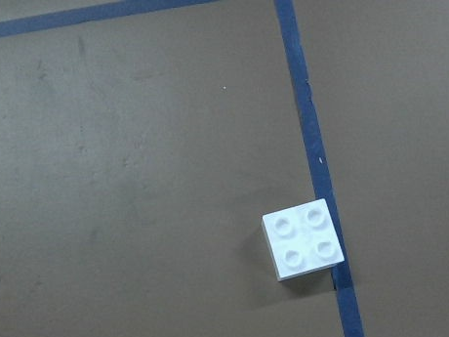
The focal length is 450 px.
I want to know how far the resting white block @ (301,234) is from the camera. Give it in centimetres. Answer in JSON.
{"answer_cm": 21.7}
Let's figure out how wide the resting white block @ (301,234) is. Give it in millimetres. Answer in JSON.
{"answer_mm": 32}
